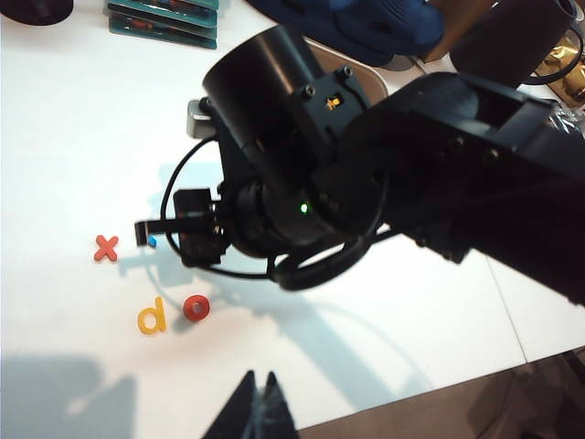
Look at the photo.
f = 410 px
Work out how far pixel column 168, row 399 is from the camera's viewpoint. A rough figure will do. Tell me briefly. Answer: 36 cm, roughly.
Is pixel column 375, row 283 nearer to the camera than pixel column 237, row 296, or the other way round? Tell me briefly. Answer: Pixel column 237, row 296, it seems.
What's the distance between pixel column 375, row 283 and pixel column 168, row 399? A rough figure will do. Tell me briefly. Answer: About 26 cm, straight-line.
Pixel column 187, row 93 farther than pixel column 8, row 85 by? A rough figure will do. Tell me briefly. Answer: 8 cm, approximately.
